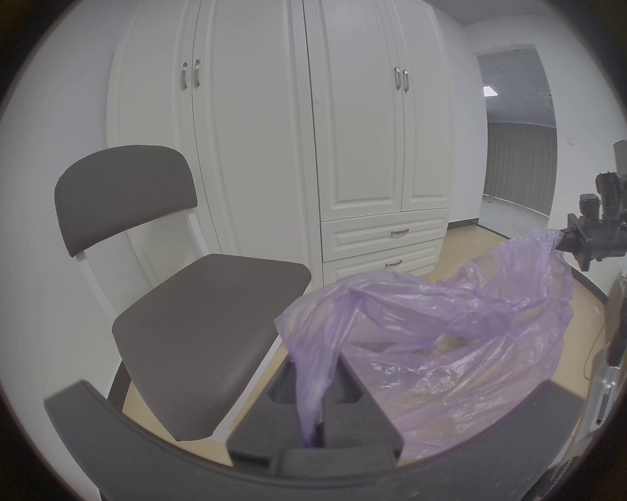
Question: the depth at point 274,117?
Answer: 0.459 m, roughly.

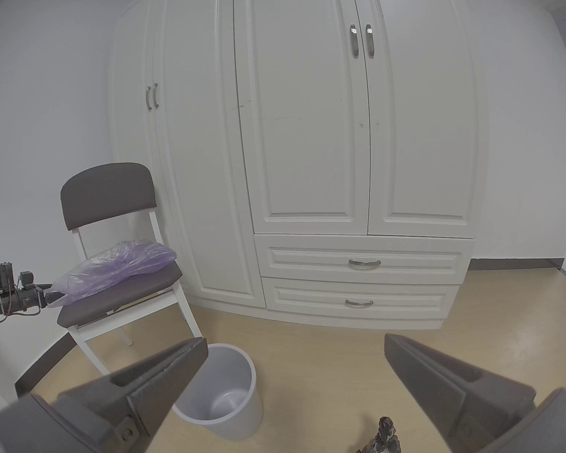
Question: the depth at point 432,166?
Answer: 0.468 m, roughly.

